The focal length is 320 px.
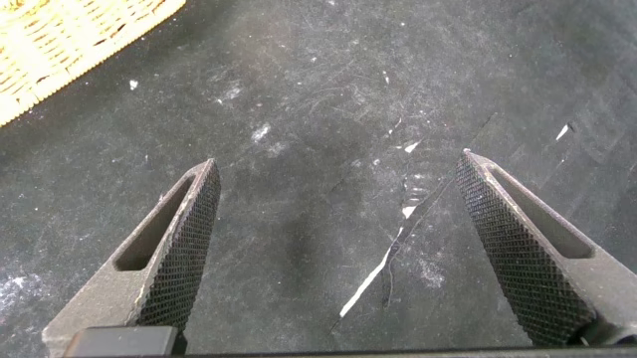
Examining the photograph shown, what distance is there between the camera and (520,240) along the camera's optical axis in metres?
0.09

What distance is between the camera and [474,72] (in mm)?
259

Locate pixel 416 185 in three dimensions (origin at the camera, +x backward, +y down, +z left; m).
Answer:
(-0.225, 0.005, -0.073)

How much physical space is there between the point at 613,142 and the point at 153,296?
1.139 feet

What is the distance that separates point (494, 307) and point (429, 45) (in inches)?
7.92

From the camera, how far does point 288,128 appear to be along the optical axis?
22.1 centimetres

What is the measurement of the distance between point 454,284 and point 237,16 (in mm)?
244

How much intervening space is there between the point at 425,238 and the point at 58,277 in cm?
22.1

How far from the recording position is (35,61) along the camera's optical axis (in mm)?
180

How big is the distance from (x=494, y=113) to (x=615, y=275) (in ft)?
0.69

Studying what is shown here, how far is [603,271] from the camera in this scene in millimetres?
71

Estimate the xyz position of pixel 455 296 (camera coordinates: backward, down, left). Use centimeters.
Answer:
(-20.9, 7.8, -9.4)

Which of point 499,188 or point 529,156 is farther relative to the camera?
point 529,156

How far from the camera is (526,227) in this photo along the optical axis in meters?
0.08

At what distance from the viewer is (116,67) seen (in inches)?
8.40

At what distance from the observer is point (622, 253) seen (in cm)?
23.7

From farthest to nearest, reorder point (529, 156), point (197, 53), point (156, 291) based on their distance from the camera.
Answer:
point (529, 156) > point (197, 53) > point (156, 291)

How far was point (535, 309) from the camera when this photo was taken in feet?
0.27

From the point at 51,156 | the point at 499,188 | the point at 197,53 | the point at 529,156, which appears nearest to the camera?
the point at 499,188

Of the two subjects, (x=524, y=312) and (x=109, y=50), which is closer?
(x=524, y=312)

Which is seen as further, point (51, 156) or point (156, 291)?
point (51, 156)

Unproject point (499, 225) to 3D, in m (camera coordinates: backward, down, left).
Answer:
(-0.096, 0.014, -0.056)

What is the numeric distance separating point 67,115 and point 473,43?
305 mm
